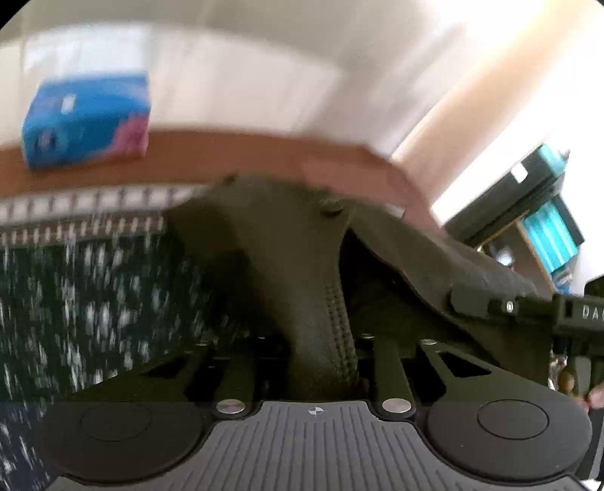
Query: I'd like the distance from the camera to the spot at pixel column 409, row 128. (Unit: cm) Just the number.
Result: 56.5
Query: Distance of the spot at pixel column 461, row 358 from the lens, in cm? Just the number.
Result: 7.7
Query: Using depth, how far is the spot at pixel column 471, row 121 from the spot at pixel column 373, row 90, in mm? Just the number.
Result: 241
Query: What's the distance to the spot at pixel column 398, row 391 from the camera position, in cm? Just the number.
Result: 6.3
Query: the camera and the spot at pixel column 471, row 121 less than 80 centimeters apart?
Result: yes
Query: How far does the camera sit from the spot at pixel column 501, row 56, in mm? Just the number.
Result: 366
